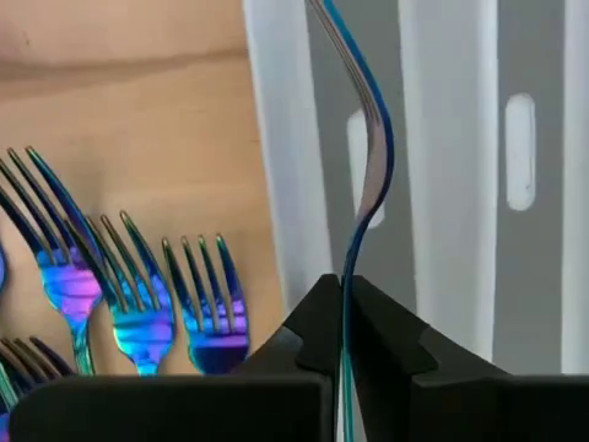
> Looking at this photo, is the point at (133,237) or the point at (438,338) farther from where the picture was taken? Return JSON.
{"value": "point at (133,237)"}
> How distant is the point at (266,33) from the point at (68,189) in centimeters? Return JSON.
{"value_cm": 9.5}
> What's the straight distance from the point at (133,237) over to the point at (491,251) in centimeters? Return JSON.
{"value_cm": 14.4}
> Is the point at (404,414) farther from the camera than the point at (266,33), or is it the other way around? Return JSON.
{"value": "point at (266,33)"}
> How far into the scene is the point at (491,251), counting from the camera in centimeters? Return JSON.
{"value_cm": 15.9}
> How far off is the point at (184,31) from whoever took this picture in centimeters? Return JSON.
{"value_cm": 14.3}
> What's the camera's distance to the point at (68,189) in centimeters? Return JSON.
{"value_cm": 15.5}
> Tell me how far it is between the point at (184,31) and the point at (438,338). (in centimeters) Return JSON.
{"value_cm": 13.3}
